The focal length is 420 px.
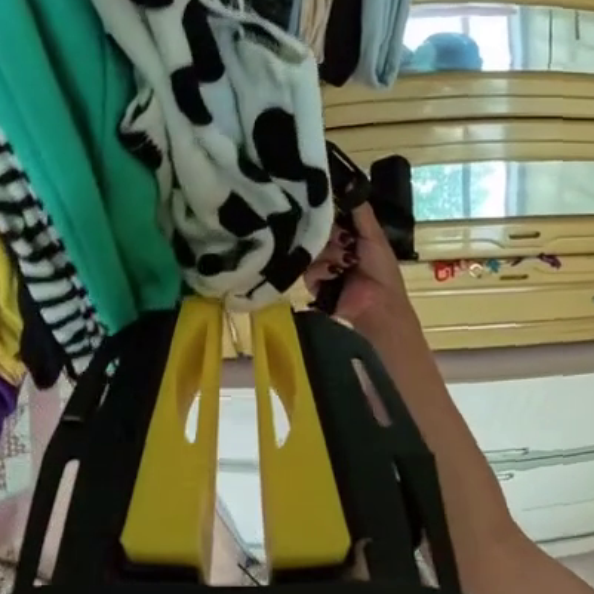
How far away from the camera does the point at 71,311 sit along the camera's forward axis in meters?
0.152

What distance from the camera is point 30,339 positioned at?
0.514ft

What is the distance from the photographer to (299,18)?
0.447m

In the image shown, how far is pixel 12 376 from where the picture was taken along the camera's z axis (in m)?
0.196
